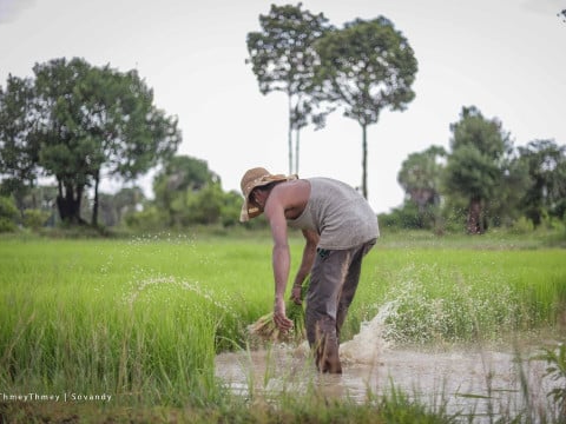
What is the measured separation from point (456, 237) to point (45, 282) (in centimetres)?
578

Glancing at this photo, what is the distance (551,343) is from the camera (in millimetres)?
6096

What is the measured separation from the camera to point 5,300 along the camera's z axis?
5445 millimetres

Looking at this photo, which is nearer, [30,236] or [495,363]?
[495,363]

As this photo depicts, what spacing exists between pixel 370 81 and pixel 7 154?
602 centimetres

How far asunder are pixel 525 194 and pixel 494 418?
12081mm

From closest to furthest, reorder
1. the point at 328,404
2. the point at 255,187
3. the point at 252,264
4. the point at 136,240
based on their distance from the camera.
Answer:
1. the point at 328,404
2. the point at 255,187
3. the point at 252,264
4. the point at 136,240

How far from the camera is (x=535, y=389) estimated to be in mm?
4415

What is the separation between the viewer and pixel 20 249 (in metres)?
11.3

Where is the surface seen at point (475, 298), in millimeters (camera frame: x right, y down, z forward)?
(1917, 862, 7242)

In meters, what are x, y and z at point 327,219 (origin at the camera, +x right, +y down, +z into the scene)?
(0.28, 0.05, 4.60)

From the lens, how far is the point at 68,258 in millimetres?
10244

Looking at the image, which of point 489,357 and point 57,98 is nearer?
point 489,357

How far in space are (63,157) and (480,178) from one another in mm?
7530

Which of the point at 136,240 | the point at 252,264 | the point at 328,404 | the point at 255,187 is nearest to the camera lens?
the point at 328,404

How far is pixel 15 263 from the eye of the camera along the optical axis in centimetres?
891

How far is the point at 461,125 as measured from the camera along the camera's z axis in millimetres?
14678

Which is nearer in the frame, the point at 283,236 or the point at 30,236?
the point at 283,236

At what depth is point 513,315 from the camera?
6938mm

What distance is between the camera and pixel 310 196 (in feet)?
15.2

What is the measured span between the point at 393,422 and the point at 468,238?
721cm

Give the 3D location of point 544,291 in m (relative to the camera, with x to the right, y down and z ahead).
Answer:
(2.76, 0.84, 7.67)

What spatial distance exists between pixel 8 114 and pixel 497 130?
913 centimetres
